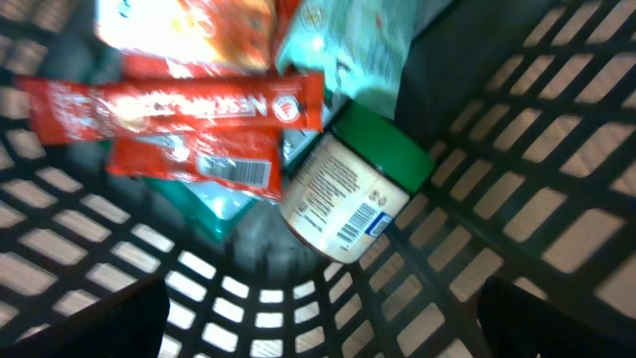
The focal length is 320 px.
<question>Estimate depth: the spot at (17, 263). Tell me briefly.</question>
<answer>Somewhere near 16.1 centimetres.</answer>
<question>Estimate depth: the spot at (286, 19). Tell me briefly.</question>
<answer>Somewhere near 17.7 centimetres.</answer>
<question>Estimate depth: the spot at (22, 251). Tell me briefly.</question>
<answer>Somewhere near 16.6 centimetres.</answer>
